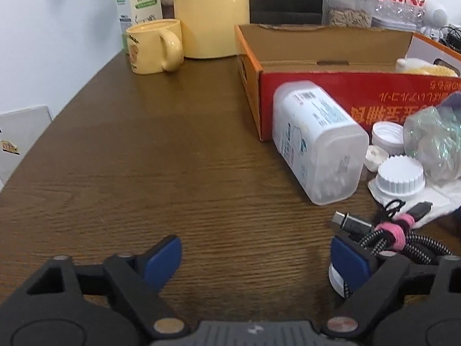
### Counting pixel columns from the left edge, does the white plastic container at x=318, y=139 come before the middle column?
no

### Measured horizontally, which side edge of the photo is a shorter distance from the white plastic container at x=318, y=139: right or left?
right

